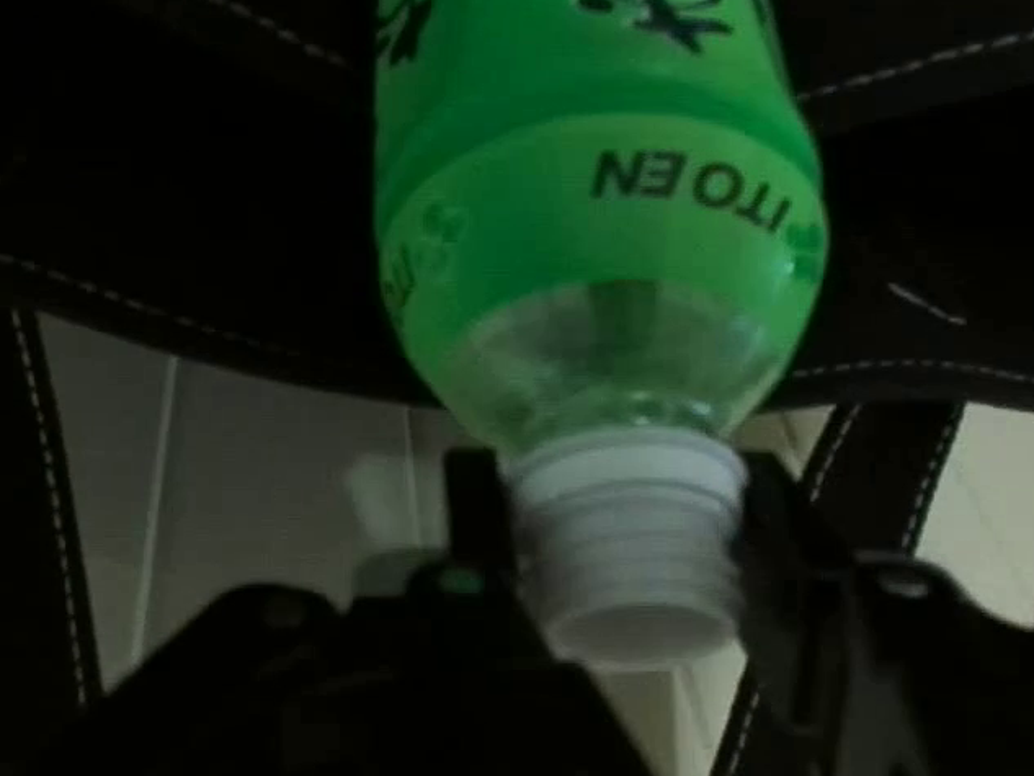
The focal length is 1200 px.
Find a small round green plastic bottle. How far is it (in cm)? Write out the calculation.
Location: (600, 173)
Opposite edges: (379, 239), (827, 239)
Apparent size = 827 − 379 = 448 px
True size ≈ 6.2 cm
Distance = focal length × true size / apparent size = 1200 × 6.2 / 448 = 16.6 cm
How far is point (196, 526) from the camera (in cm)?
35.5
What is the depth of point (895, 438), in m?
0.30
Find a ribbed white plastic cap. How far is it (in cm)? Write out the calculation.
Location: (621, 492)
Opposite edges: (628, 428), (628, 668)
Apparent size = 668 − 428 = 240 px
True size ≈ 3.0 cm
Distance = focal length × true size / apparent size = 1200 × 3.0 / 240 = 15.0 cm
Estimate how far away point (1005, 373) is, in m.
0.28
